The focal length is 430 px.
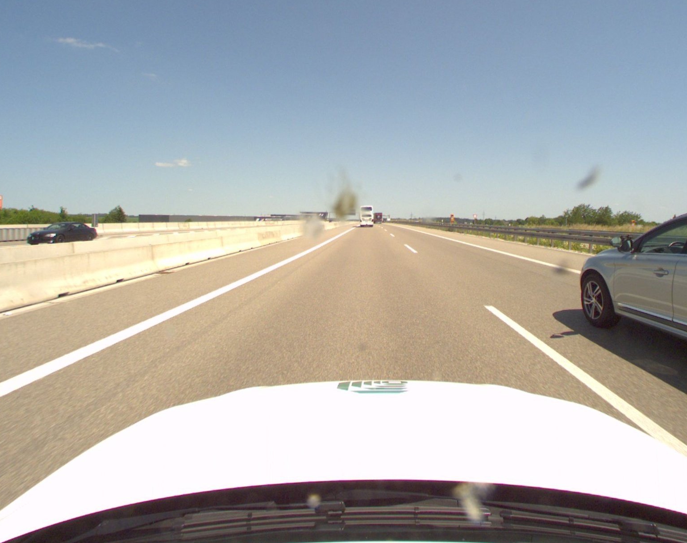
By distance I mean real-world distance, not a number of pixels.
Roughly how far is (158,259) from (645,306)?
1249 centimetres

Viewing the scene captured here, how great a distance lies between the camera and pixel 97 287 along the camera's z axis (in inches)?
405

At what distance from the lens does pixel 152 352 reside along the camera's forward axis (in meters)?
5.35

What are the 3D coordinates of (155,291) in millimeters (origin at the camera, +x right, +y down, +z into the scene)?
(-4073, 392, 9814)

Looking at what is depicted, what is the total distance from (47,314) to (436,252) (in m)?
14.5

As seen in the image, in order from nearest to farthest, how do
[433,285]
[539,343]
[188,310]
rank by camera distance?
[539,343] < [188,310] < [433,285]

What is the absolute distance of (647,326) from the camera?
4742 mm

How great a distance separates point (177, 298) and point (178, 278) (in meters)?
3.24

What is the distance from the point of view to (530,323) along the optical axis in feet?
20.4

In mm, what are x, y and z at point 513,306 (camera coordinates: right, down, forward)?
(2918, 577, 7369)

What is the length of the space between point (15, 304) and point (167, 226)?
209 feet

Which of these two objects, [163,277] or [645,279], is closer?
[645,279]

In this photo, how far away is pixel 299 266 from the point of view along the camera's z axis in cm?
1450

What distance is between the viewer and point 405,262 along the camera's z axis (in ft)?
49.6

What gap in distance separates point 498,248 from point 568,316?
1565 centimetres

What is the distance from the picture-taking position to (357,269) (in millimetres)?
13339

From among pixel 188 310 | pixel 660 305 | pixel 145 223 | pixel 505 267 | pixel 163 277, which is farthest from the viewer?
pixel 145 223

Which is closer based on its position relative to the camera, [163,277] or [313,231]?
[163,277]

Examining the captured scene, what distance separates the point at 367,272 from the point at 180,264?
636cm

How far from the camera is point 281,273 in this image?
1274cm

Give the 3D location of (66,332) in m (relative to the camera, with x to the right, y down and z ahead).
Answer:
(-3.87, 0.80, 6.46)

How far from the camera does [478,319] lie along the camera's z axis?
258 inches
